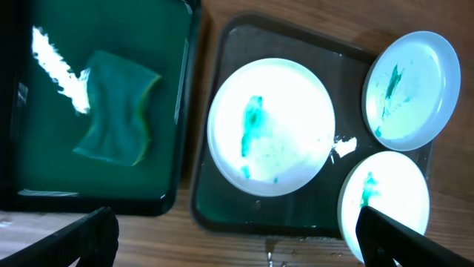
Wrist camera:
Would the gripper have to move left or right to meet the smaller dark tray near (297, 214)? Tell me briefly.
right

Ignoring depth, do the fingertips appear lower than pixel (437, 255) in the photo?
No.

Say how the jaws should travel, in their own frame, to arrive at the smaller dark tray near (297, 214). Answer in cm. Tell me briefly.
Go 9.2 cm right, 20.1 cm down and 20.6 cm forward.

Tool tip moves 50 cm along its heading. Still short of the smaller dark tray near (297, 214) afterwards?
no

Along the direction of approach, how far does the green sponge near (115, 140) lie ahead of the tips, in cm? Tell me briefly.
Around 18.3 cm to go.

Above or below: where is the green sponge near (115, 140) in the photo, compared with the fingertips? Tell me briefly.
In the photo, the green sponge near (115, 140) is above the fingertips.

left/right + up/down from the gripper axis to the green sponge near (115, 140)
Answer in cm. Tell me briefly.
It's 14.5 cm left and 6.1 cm down.

